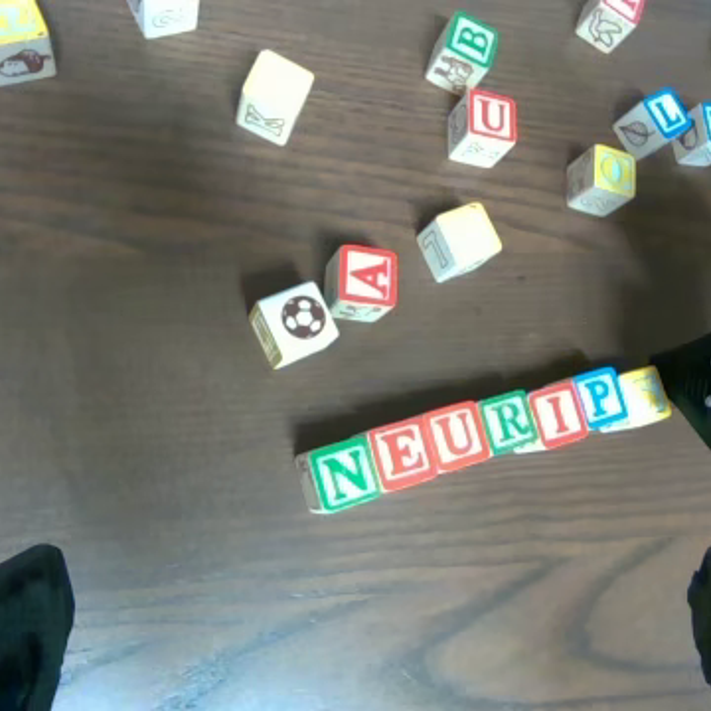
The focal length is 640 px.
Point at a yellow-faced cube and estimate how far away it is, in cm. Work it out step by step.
Pixel: (601, 170)
Endpoints: (601, 145), (601, 216)
Size in the image = 216 − 145 = 71 px
Actual size ≈ 4.4 cm
Depth = focal length × actual size / size in the image = 640 × 4.4 / 71 = 39.7 cm
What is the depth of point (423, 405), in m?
0.347
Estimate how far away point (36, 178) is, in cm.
30.7
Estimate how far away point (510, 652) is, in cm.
33.4
